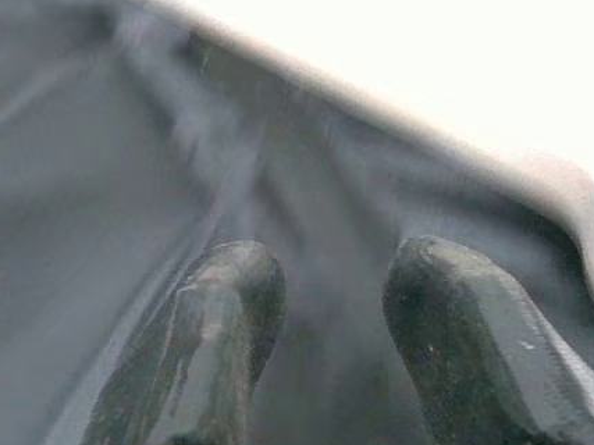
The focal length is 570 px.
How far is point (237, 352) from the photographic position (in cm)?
6.8

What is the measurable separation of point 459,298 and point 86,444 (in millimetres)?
49

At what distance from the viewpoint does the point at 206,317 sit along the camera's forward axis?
0.226 feet

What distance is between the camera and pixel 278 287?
0.09 m

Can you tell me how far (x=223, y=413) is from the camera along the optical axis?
2.36 inches

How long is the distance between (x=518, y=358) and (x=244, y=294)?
3.5 cm

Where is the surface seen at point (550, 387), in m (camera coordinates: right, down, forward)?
(0.027, 0.018, 0.060)

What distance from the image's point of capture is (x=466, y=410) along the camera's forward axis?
0.07 meters

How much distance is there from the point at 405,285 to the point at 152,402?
0.146ft

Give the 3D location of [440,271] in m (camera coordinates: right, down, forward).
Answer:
(0.020, 0.007, 0.080)

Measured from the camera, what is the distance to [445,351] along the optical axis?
0.08m

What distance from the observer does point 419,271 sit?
8.4 cm

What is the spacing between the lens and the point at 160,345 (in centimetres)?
6.7

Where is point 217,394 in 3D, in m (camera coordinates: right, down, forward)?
(-0.009, 0.019, 0.061)

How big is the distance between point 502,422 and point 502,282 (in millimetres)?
19

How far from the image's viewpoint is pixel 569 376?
0.200 ft
